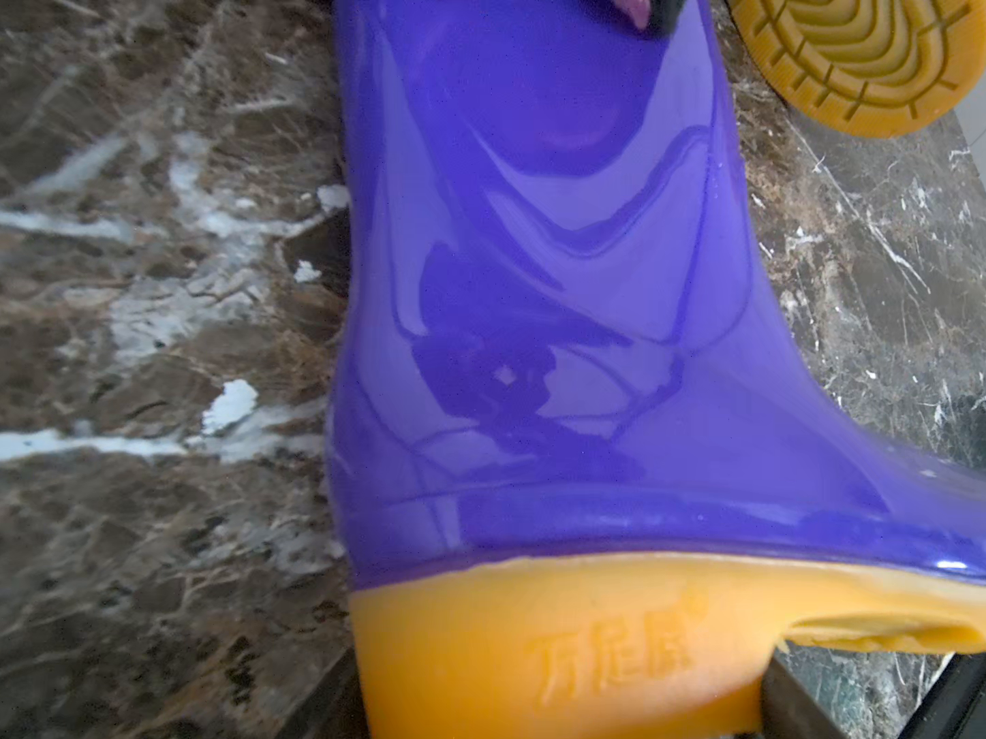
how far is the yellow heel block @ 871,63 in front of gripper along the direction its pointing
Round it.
For the fingertips to be even with the yellow heel block @ 871,63, the arm must advance 24 cm.
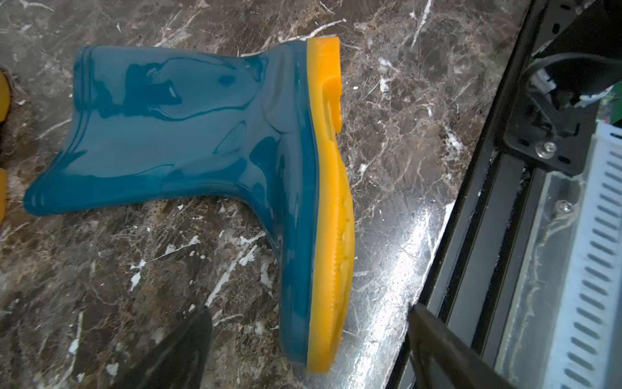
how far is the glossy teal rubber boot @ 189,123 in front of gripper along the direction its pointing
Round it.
For the fingertips to be even with the glossy teal rubber boot @ 189,123, the arm must advance 14 cm.
